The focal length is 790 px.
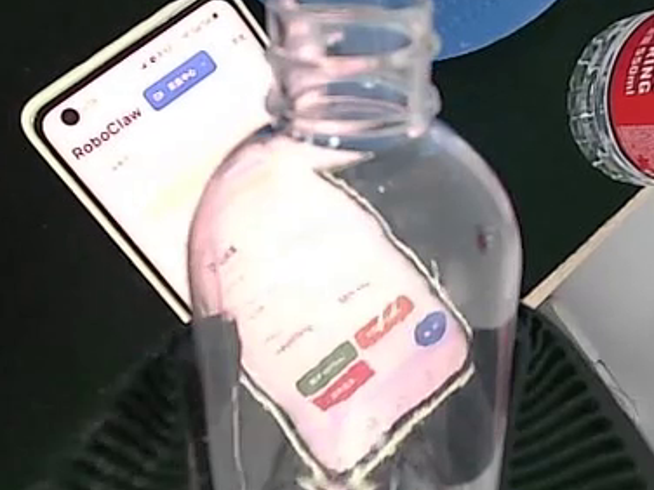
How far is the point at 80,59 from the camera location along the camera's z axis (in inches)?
9.59

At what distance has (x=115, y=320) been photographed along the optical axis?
0.256 metres

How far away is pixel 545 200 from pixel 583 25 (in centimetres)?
6.6

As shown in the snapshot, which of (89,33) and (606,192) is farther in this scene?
(606,192)

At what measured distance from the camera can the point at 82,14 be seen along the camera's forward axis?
9.54 inches

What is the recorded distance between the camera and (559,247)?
0.293m

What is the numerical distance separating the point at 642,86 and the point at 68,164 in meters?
0.177

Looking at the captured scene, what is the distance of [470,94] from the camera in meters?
0.276

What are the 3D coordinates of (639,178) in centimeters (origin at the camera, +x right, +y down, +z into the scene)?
(11.0, -2.3, 26.8)

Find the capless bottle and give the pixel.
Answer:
(350,322)

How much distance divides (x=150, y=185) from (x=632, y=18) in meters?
0.176

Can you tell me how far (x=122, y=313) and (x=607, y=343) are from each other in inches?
9.99

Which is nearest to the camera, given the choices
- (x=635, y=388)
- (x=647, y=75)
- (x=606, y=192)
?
(x=647, y=75)

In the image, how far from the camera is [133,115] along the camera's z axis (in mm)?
247

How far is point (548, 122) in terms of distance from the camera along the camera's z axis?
0.934 ft

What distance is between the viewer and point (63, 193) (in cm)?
24.8

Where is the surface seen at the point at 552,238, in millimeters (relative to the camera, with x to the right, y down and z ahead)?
(85, -2, 292)

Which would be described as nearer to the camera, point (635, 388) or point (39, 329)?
point (39, 329)
